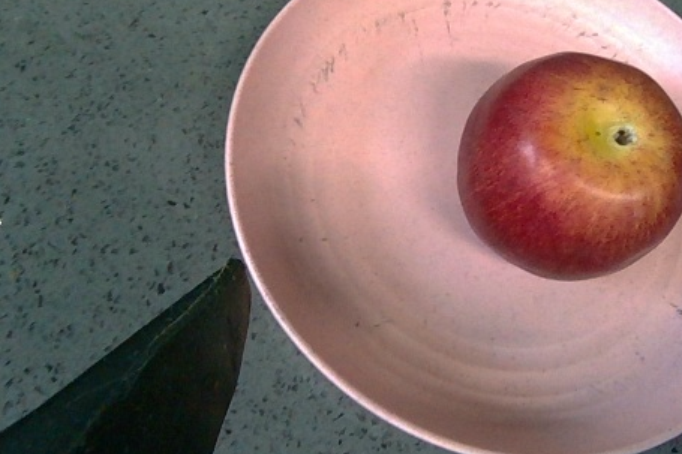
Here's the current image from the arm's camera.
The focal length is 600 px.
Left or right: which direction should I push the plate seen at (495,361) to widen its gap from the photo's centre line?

Right.

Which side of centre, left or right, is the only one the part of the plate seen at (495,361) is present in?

Right.

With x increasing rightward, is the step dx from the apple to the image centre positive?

No.

